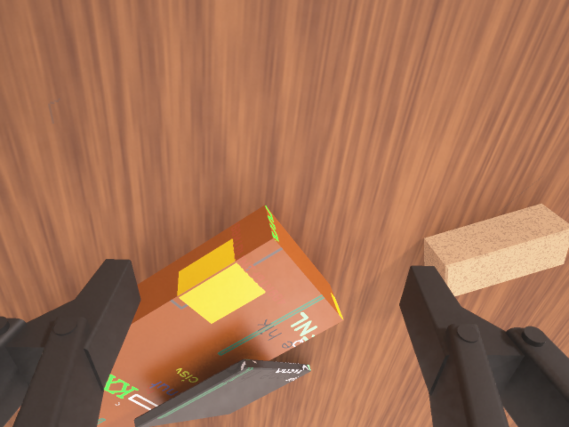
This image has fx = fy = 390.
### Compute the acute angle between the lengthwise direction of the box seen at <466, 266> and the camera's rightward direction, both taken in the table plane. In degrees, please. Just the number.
13

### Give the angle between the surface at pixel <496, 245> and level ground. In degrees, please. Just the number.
88

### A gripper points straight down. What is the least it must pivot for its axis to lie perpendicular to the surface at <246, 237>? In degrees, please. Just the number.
90

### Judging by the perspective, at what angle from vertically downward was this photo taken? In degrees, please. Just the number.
36

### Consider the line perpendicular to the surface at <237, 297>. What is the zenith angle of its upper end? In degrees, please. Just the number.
0

